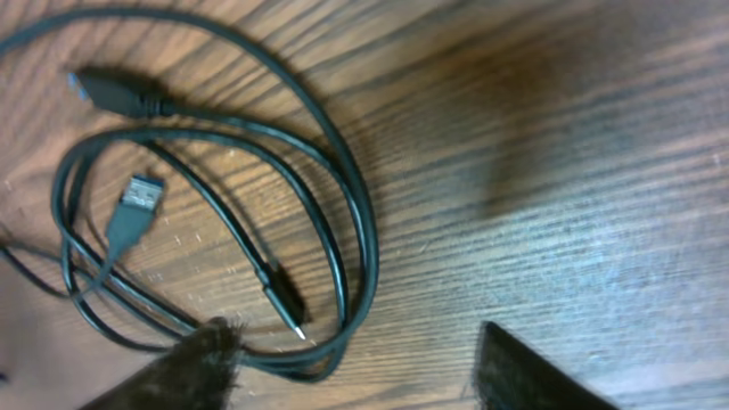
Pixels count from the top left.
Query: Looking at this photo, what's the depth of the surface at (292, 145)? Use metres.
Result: ~0.122 metres
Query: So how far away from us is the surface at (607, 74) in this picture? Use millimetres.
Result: ~89 millimetres
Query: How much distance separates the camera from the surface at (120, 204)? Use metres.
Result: ~0.148 metres
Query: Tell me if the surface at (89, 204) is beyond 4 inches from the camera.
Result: yes
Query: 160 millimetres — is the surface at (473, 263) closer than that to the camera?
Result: yes
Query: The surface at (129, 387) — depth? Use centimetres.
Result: ~6.1 centimetres
